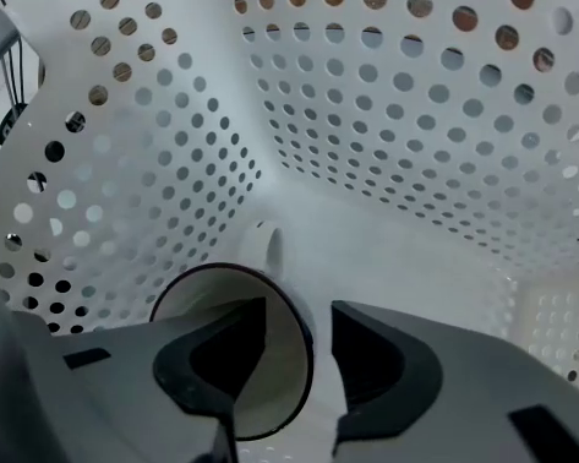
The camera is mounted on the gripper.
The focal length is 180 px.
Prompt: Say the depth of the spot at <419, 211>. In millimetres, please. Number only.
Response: 121

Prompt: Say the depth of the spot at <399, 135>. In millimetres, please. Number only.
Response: 79

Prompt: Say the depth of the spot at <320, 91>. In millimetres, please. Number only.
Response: 81

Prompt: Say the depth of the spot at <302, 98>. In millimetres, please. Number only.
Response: 90

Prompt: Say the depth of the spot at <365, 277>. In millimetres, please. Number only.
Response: 141

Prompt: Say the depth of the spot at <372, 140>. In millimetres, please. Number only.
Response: 91

